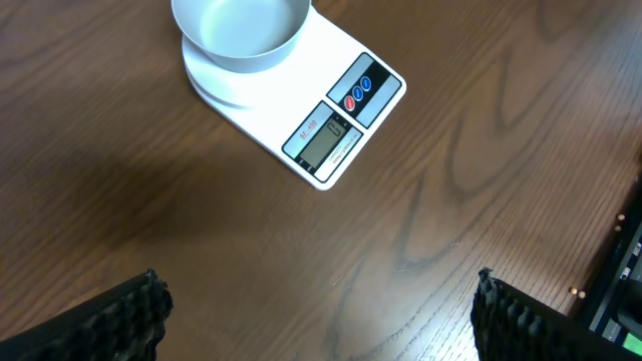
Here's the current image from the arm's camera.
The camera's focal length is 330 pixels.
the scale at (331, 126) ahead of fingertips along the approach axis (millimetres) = 250
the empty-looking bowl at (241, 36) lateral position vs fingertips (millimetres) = 82 to the left
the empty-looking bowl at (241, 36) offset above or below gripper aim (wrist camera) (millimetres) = 59 up
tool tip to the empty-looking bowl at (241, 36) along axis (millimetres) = 282
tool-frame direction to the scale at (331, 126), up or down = down
